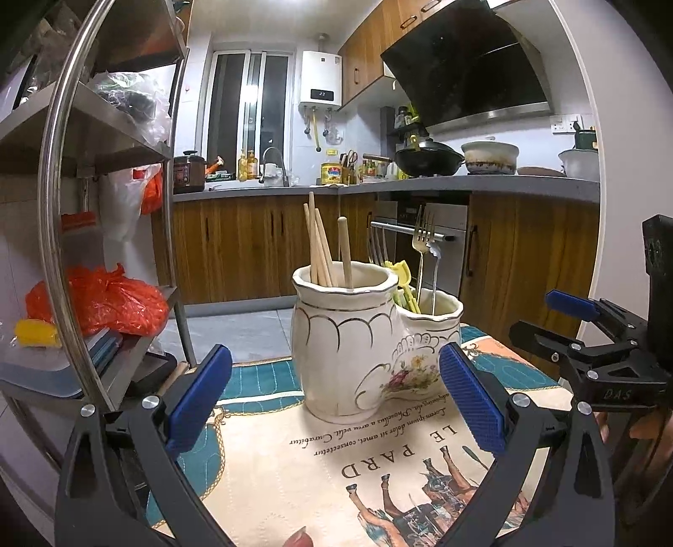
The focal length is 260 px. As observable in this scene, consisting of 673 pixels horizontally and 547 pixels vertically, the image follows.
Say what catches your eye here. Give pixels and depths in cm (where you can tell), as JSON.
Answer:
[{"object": "cloth", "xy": [337, 463], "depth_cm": 16.5}, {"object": "steel shelf rack", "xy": [59, 236]}, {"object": "white ceramic double holder", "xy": [358, 349], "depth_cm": 17.9}]

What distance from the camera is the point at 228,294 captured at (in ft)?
5.101

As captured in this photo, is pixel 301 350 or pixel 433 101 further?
pixel 433 101

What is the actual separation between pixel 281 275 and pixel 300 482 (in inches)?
60.34

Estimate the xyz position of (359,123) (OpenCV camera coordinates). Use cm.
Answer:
(21.0, -123.6, 182.5)

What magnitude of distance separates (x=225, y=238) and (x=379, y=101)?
1.523m

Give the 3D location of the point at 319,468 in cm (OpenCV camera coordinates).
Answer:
(-1.1, 14.9, 16.0)

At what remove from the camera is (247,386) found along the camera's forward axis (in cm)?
24.8

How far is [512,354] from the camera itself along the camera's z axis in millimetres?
293

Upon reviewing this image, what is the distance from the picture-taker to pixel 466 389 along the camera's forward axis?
8.2 cm

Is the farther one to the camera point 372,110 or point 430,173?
point 372,110

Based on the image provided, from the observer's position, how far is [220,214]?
140.8 cm

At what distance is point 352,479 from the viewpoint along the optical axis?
0.149 meters

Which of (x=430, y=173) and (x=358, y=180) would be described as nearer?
(x=430, y=173)

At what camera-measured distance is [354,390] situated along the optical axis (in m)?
0.187

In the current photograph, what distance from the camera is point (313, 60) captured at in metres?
1.613

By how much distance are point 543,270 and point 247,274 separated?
4.953 feet

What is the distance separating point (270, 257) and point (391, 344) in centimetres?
146.6
